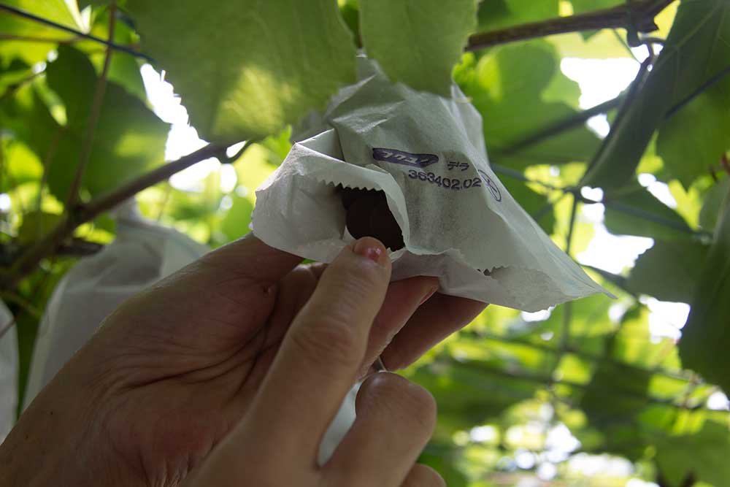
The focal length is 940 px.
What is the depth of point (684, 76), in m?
0.331
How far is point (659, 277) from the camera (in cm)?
40.3
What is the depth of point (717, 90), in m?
0.337
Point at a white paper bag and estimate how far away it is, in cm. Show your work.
Pixel: (418, 196)
Endpoints: (301, 141), (602, 290)
Apparent size = √((602 − 301)² + (290 − 141)²) = 336 px
Actual size ≈ 10.5 cm
Depth = focal length × actual size ÷ apparent size = 940 × 10.5 ÷ 336 = 29.4 cm
